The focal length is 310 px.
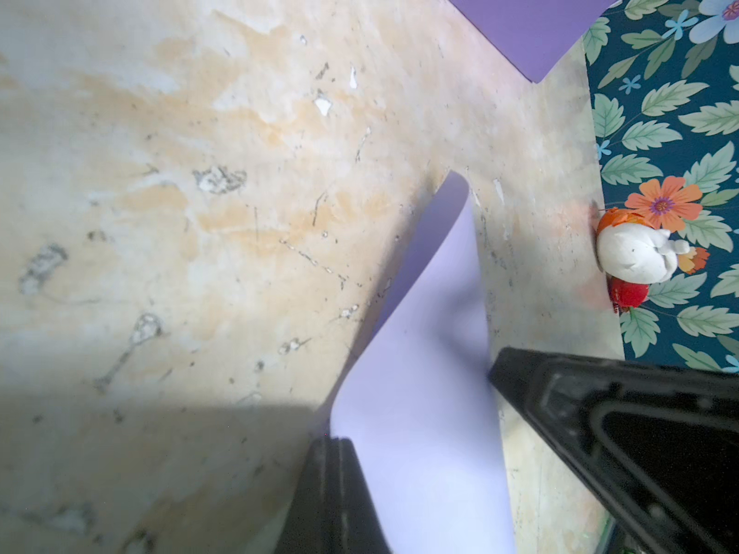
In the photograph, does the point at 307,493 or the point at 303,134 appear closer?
the point at 307,493

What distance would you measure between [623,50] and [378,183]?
655 mm

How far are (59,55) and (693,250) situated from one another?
68.1cm

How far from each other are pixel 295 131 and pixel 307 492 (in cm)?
9.4

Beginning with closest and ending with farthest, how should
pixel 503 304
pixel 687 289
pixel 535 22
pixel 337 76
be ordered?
pixel 337 76 → pixel 503 304 → pixel 535 22 → pixel 687 289

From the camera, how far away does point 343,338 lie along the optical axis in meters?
0.10

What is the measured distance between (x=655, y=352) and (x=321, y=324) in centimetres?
63.3

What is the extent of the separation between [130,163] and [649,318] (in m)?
0.67

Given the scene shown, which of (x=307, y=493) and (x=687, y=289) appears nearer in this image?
(x=307, y=493)

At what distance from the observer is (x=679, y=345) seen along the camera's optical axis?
0.51 meters

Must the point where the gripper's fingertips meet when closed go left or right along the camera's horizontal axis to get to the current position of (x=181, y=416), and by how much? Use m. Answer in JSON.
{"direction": "left", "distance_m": 0.031}

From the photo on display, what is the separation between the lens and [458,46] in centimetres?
18.3

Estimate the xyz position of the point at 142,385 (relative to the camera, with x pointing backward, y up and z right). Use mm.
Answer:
(-60, -22, -48)

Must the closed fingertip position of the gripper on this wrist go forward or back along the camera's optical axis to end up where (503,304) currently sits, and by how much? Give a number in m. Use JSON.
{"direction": "forward", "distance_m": 0.095}

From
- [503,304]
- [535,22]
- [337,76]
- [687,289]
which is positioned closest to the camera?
[337,76]

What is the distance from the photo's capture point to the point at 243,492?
0.07m

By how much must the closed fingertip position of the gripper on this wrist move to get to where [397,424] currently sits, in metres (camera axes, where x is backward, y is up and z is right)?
(-0.009, 0.005, 0.020)

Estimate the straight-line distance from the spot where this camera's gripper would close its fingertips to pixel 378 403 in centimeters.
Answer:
2.0

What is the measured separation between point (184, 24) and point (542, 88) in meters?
0.32

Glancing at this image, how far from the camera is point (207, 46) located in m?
0.08

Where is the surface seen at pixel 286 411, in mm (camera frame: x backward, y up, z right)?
(-82, -35, -23)

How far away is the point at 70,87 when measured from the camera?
57 millimetres

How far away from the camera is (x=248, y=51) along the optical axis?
8.7cm

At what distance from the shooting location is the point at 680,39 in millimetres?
508

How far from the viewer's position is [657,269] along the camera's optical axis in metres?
0.41

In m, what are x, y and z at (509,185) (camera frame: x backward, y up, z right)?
(-0.216, 0.056, 0.090)

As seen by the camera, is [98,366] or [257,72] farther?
[257,72]
